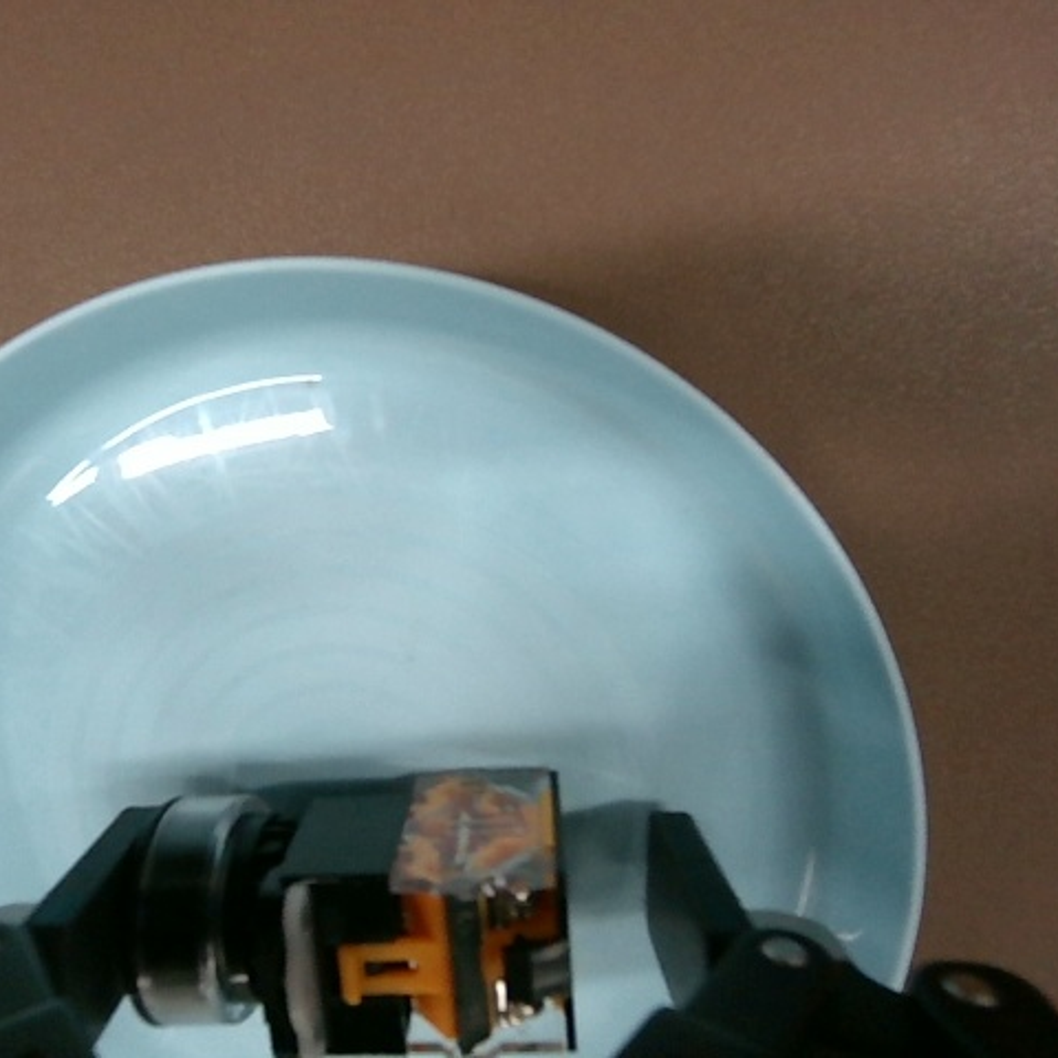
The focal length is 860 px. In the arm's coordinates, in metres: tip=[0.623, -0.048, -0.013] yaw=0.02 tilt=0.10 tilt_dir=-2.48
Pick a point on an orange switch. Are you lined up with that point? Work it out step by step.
Orange switch: at (435, 918)
Spot straight below the gripper: (407, 861)
Offset right in the picture ~ 0.010 m
Offset up in the picture ~ 0.016 m (measured parallel to the ground, though from here the point appears below the landing spot)
Picture right, in the arm's axes = (cos(yaw), sin(yaw)) = (cos(0.02), sin(0.02)) = (1.000, 0.020)
Picture up, in the arm's axes = (-sin(yaw), cos(yaw)) = (-0.020, 1.000)
Move = offset right * picture right + offset up * picture up = 0.010 * (1.000, 0.020) + 0.016 * (-0.020, 1.000) = (0.010, 0.016) m
New position = tip + move = (0.623, -0.048) + (0.010, 0.016) = (0.633, -0.032) m
Length of the move = sqrt(0.010**2 + 0.016**2) = 0.019 m
Lined up (within 0.02 m)? 0.019 < 0.02, so yes
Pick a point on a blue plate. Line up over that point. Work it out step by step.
Blue plate: at (14, 554)
Spot straight below the gripper: (407, 861)
Offset right in the picture ~ -0.065 m
Offset up in the picture ~ 0.063 m
Picture right, in the arm's axes = (cos(yaw), sin(yaw)) = (cos(0.02), sin(0.02)) = (1.000, 0.020)
Picture up, in the arm's axes = (-sin(yaw), cos(yaw)) = (-0.020, 1.000)
Move = offset right * picture right + offset up * picture up = -0.065 * (1.000, 0.020) + 0.063 * (-0.020, 1.000) = (-0.066, 0.062) m
New position = tip + move = (0.623, -0.048) + (-0.066, 0.062) = (0.557, 0.014) m
Length of the move = sqrt((-0.066)**2 + 0.062**2) = 0.091 m
Already lined up (within 0.02 m)? 0.091 >= 0.02, so no
